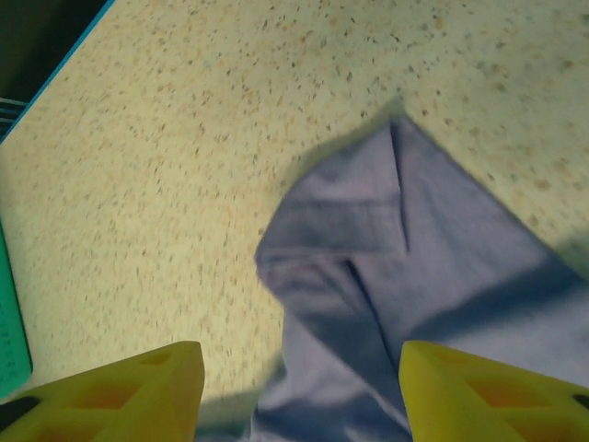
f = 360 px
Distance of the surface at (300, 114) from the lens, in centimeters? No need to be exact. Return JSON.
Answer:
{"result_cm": 18}
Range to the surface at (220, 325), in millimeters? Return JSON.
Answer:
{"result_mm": 226}
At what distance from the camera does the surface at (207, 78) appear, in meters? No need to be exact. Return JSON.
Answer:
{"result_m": 0.21}
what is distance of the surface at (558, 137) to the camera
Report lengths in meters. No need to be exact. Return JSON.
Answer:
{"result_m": 0.12}
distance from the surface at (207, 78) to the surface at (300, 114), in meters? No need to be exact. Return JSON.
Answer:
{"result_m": 0.07}
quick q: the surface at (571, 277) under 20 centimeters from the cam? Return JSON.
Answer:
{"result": true}
